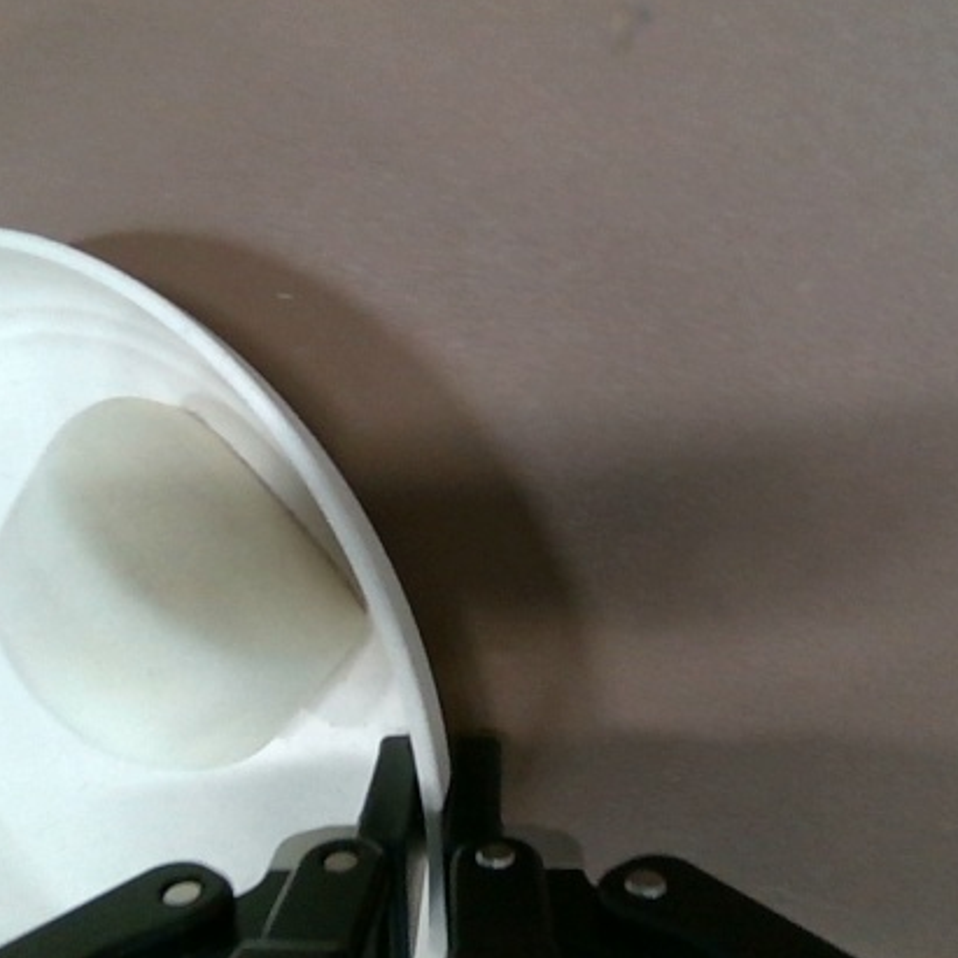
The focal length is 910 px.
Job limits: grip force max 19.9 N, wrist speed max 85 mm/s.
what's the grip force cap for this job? 19.9 N
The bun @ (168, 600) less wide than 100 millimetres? Yes
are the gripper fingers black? yes, both black
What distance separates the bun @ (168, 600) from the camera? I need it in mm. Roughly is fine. Approximately 161 millimetres
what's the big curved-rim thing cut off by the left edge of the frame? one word bowl
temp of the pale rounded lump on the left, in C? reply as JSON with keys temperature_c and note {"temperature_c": null, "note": "can't tell temperature from a photo"}
